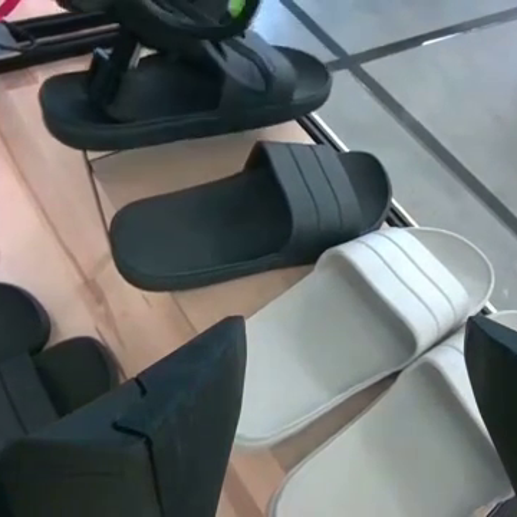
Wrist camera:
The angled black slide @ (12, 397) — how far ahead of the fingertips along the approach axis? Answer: 0.218 m
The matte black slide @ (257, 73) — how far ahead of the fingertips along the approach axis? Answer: 0.328 m
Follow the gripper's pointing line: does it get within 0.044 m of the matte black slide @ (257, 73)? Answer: no
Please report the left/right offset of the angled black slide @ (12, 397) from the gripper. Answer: 0.260 m to the left
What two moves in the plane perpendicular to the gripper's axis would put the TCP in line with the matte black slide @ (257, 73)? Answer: 0.063 m to the left and 0.063 m up
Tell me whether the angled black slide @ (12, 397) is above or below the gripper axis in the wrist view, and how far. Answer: 0.181 m down
